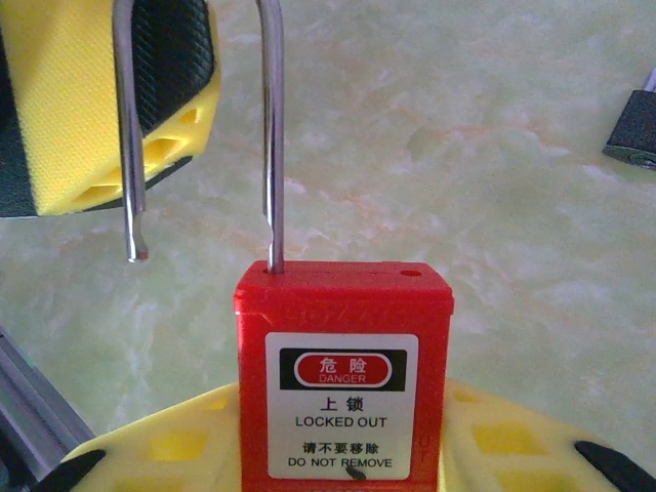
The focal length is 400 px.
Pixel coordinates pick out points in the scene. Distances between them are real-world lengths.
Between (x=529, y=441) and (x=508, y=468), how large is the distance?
11mm

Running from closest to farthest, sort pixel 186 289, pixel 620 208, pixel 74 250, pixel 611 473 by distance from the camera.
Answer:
1. pixel 611 473
2. pixel 620 208
3. pixel 186 289
4. pixel 74 250

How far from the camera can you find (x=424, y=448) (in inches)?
2.86

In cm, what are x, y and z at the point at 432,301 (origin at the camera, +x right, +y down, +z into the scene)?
(1.7, 0.9, 6.8)

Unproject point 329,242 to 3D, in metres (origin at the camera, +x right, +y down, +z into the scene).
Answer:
(-0.001, -0.002, 0.217)

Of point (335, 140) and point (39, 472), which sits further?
point (39, 472)

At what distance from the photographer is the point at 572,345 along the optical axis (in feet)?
0.544

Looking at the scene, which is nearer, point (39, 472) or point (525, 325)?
point (525, 325)

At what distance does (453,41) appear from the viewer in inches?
8.64

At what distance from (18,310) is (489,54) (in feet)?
1.182

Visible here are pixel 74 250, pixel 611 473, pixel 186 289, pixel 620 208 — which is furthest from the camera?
pixel 74 250

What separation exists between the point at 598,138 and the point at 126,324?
0.924ft

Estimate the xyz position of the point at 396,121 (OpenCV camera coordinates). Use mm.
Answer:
(36, -69, 220)

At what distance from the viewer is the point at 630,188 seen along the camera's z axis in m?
0.172

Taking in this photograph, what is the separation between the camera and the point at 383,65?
0.760ft

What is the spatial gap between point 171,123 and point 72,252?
10.23 inches

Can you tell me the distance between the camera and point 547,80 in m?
0.196

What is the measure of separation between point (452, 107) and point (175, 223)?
7.18 inches

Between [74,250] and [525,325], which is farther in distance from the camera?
[74,250]

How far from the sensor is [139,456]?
62 mm

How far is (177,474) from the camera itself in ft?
0.191

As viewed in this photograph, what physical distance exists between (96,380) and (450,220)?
0.775ft

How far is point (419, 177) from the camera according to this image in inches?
8.16
